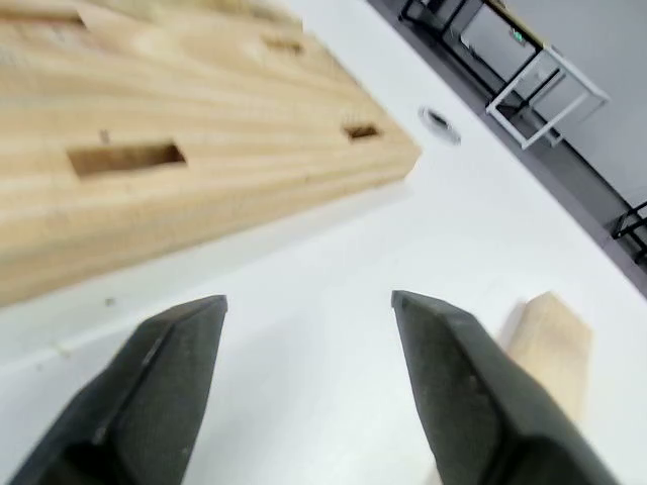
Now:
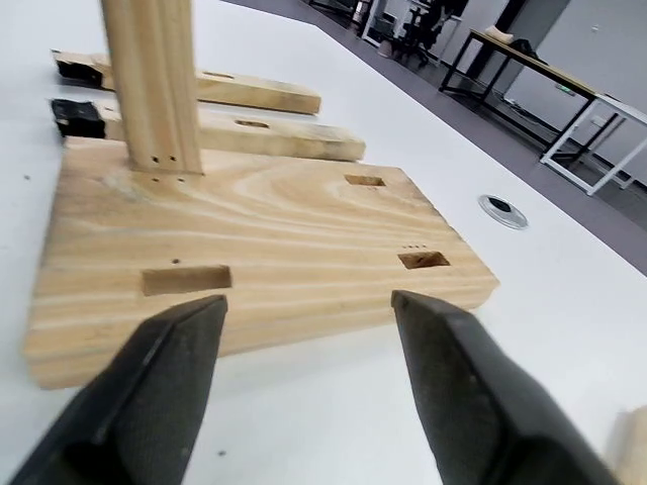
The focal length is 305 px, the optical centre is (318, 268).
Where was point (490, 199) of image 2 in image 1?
[430, 113]
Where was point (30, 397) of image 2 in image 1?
out of view
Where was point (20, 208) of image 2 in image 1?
out of view
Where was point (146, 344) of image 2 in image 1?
on the gripper
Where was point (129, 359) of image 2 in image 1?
on the gripper
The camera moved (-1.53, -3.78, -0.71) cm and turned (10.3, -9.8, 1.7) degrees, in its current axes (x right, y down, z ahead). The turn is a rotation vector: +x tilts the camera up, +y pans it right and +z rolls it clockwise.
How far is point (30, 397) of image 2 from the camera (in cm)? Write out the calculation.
Match in image 1: out of view, so can't triangulate
Depth ~ 11.9 cm
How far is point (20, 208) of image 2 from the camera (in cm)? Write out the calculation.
Match in image 1: out of view, so can't triangulate
Depth ~ 17.2 cm
